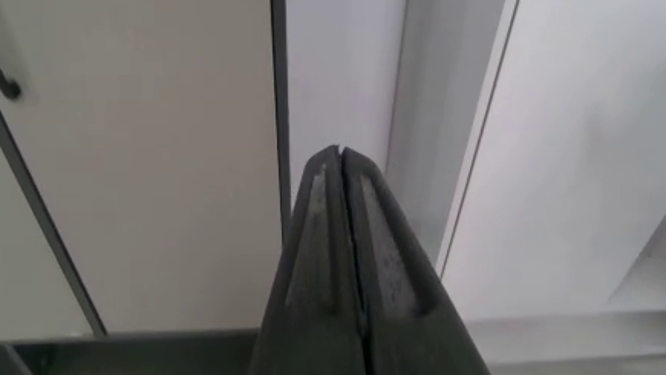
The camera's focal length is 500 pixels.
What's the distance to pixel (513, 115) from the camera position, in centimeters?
About 35.7 cm.
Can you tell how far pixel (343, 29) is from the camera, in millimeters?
About 517 mm.
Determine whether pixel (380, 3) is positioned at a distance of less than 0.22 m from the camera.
No.
